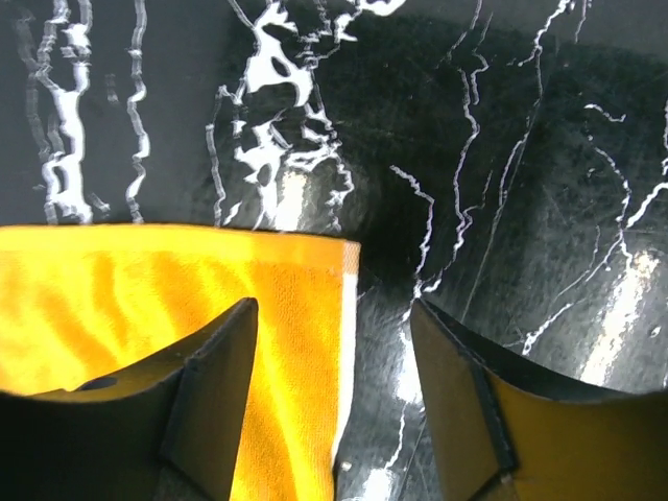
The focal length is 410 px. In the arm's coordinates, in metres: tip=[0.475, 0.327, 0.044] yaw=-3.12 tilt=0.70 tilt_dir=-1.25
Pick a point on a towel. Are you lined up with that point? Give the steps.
Towel: at (96, 297)
Where the gripper would land, going straight down: (349, 287)
Gap right in the picture ~ -0.129 m
Gap up in the picture ~ -0.012 m
Picture right, in the arm's axes = (cos(yaw), sin(yaw)) = (cos(-3.12), sin(-3.12)) = (-1.000, -0.022)
Picture up, in the arm's axes = (-sin(yaw), cos(yaw)) = (0.022, -1.000)
Move = gap right * picture right + gap up * picture up = -0.129 * (-1.000, -0.022) + (-0.012) * (0.022, -1.000) = (0.129, 0.015) m
Goal = tip + move = (0.475, 0.327) + (0.129, 0.015) = (0.604, 0.342) m
Distance to move = sqrt(0.129**2 + 0.015**2) = 0.130 m
Lined up (within 0.02 m)? 0.130 >= 0.02, so no
